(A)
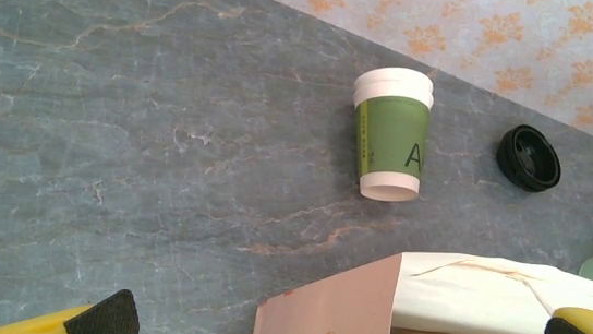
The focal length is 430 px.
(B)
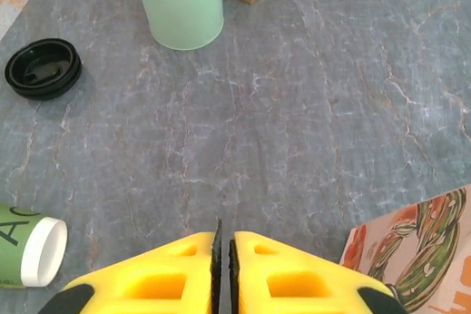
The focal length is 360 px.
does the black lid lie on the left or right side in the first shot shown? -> right
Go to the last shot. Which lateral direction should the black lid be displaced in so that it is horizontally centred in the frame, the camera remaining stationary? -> right
